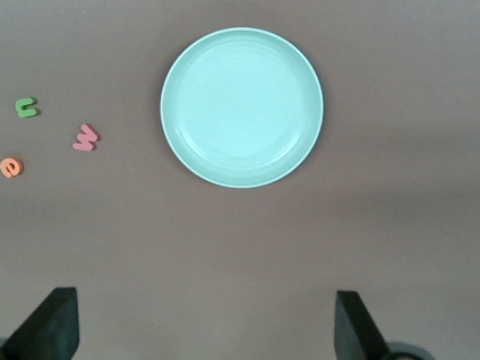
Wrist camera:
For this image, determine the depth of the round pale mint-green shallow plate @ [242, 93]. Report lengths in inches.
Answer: 21.7 in.
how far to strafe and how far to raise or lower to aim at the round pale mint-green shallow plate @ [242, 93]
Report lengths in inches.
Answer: Right by 0.7 in, up by 2.9 in.
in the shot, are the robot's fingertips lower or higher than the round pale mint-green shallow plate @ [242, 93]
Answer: Lower.
